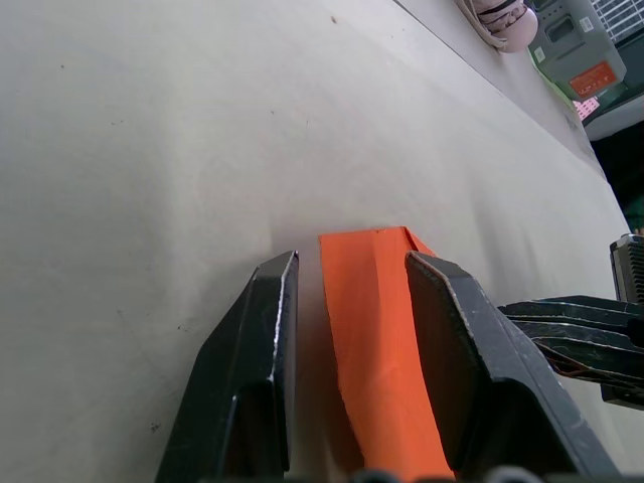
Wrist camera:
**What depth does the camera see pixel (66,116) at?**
~3.3 in

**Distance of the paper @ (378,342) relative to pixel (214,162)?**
~2.6 in

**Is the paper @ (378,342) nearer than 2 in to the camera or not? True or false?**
false

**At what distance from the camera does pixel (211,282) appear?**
~3.6 in

